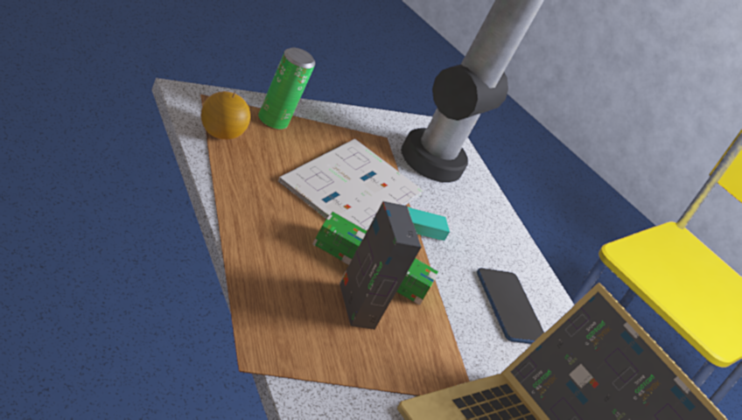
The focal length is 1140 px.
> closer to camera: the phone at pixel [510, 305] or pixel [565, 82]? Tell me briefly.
Closer: the phone at pixel [510, 305]
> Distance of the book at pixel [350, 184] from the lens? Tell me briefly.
Looks like 1.83 meters.
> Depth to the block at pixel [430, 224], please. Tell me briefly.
About 1.81 meters.
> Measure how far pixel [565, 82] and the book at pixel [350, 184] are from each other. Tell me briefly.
Close to 2.69 meters.
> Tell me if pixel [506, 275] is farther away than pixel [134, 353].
No
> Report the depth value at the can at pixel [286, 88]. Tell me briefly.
I'd say 1.84 meters.
